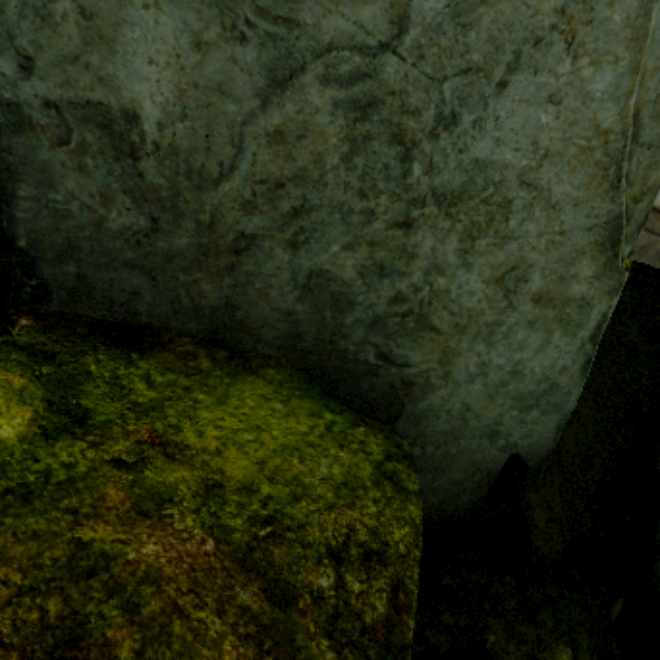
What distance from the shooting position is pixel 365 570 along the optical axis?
2.27 metres

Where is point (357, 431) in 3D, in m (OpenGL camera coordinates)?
(0.14, -0.45, -2.74)

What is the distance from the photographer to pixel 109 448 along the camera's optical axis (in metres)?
2.28

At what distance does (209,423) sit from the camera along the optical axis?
2.52 metres

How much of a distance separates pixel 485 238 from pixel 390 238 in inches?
16.5

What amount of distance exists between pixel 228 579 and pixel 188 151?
5.20 ft

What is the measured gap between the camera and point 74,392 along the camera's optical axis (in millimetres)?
2467

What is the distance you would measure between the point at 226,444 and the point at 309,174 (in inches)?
43.9

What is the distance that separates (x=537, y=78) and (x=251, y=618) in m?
2.21

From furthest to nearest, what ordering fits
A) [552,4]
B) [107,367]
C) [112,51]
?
1. [107,367]
2. [112,51]
3. [552,4]

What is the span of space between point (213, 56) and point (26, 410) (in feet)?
4.63

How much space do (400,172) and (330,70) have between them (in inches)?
18.0

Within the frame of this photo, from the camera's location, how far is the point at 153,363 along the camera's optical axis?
8.96ft

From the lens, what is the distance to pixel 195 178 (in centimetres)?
259

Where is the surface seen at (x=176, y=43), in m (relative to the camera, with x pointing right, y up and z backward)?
(-0.52, 1.02, -2.38)

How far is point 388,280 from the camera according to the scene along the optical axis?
8.93 feet

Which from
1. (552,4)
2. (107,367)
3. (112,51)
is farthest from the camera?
(107,367)

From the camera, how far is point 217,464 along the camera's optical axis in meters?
2.37

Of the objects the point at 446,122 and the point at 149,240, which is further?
the point at 149,240

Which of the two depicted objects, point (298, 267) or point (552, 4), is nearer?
point (552, 4)

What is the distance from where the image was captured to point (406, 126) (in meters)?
2.44

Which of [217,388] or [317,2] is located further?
[217,388]

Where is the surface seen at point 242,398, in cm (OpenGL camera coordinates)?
(-34, -29, -269)
